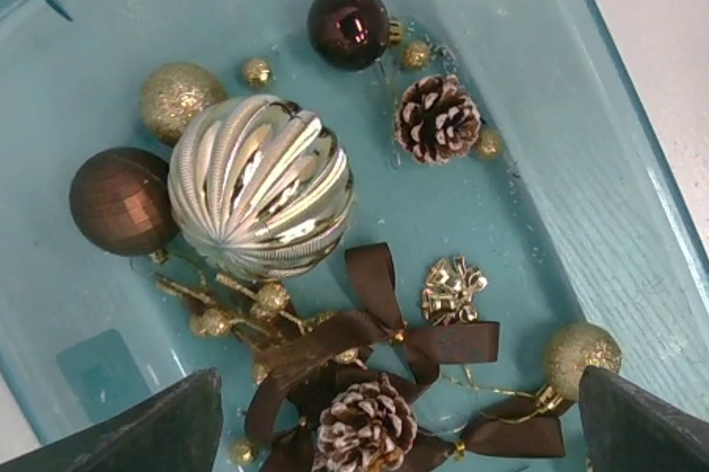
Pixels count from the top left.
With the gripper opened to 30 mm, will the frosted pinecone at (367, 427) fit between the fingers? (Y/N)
N
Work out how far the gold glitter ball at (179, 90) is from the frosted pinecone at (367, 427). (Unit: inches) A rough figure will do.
7 in
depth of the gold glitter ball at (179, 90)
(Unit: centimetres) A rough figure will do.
26 cm
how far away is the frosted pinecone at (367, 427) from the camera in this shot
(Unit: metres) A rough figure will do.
0.27 m
